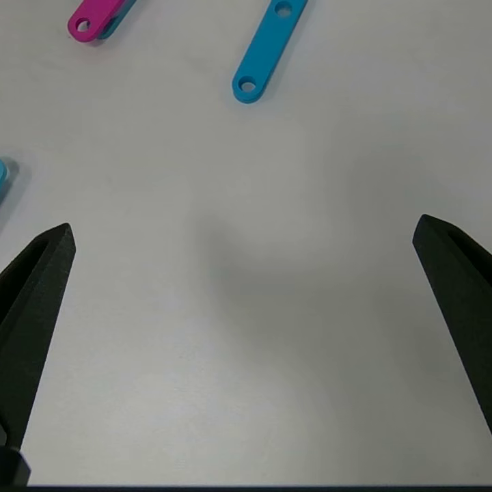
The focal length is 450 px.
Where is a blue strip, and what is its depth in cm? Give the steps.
Location: (253, 57)
Edge pixels: (252, 40), (281, 54)
Size in the image = √((281 - 252)² + (54 - 40)²) = 32 px
True size ≈ 1.9 cm
Depth = focal length · true size / size in the image = 450 · 1.9 / 32 = 26.7 cm
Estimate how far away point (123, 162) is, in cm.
25.7
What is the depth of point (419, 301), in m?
0.225
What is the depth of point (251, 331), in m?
0.233
